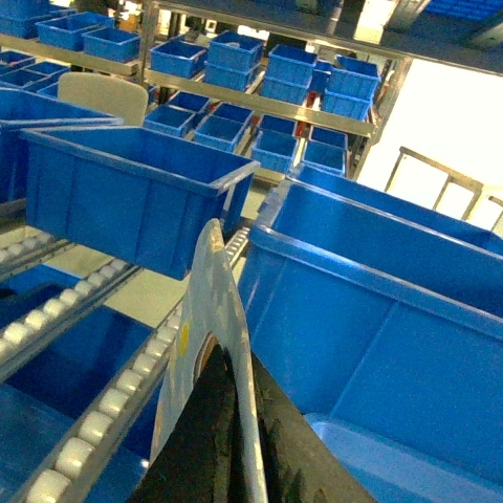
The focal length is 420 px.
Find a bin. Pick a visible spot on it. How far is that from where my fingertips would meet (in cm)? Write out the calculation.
Where the fingertips would meet: at (231, 356), depth ≈ 10.1 cm
Bin: at (116, 191), depth ≈ 67.5 cm
Forward = object depth − fingertip depth = 67.5 − 10.1 = 57.4 cm
Right of the fingertips ≈ -13.4 cm
Down from the fingertips ≈ -13.7 cm
Distance = √(forward² + right² + down²) = √(57.4² + (-13.4)² + (-13.7)²) = 60.5 cm
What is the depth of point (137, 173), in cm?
64.8
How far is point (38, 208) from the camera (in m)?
0.737
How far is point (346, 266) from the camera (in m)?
0.359
